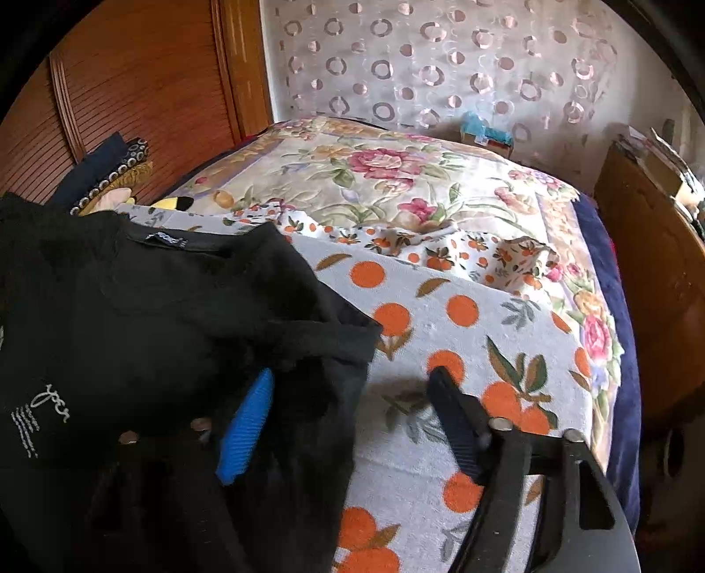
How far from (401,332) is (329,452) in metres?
0.062

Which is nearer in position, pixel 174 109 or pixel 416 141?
pixel 174 109

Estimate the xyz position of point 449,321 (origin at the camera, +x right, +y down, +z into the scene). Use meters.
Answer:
(0.048, 0.010, 0.128)

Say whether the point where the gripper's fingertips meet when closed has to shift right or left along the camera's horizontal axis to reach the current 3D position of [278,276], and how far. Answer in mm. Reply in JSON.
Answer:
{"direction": "left", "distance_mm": 37}

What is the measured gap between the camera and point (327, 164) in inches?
32.02

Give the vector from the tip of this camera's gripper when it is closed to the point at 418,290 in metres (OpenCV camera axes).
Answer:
(0.035, -0.042, 0.011)

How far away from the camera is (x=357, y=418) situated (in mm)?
101

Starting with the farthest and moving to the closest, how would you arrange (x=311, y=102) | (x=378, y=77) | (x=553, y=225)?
1. (x=311, y=102)
2. (x=378, y=77)
3. (x=553, y=225)

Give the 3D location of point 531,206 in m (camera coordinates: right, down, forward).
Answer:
(0.542, -0.280, 0.661)

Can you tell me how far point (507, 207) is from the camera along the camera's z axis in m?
0.651

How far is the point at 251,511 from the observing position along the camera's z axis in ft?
0.239

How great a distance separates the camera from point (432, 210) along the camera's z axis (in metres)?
0.633

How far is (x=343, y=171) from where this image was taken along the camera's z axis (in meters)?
0.776

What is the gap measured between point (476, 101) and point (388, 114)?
1.870 feet

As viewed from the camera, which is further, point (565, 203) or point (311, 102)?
point (311, 102)

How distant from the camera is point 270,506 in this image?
0.248 feet

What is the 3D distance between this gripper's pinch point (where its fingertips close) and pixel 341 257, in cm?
6.7

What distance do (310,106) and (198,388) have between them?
2053mm

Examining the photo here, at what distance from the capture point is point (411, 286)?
0.143m

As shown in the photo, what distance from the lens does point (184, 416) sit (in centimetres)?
9.8

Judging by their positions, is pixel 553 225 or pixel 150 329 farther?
pixel 553 225

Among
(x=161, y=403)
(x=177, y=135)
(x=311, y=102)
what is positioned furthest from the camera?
(x=311, y=102)

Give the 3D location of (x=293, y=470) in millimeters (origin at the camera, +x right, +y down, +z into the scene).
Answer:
(-21, 62, 85)

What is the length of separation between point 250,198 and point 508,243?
0.690m

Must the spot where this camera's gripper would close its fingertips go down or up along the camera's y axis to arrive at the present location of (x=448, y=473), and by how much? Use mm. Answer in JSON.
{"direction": "down", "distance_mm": 30}

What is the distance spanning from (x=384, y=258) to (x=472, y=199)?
2.136 ft

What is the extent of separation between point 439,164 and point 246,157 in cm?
67.5
